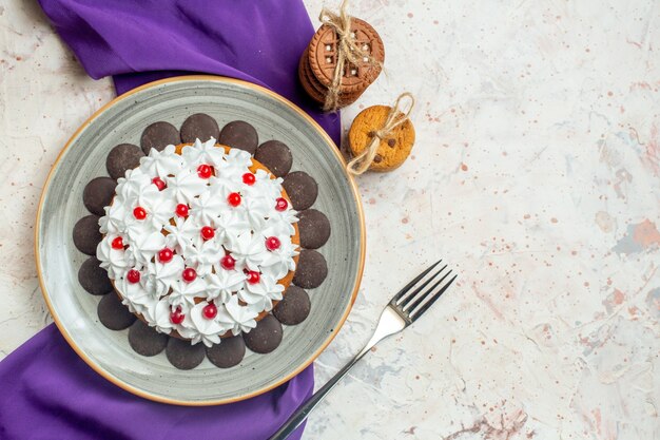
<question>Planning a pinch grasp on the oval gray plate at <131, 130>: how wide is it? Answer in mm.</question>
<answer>Approximately 283 millimeters.</answer>
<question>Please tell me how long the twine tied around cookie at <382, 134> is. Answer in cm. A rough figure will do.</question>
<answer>Approximately 8 centimeters.</answer>
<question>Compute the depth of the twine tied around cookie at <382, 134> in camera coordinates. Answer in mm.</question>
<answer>Approximately 743 millimeters.</answer>
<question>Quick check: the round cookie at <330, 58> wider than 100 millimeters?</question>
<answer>No.</answer>
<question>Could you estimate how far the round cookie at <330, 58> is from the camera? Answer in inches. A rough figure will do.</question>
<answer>Approximately 29 inches.</answer>
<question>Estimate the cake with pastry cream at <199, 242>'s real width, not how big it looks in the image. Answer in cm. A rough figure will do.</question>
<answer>Approximately 16 centimeters.</answer>
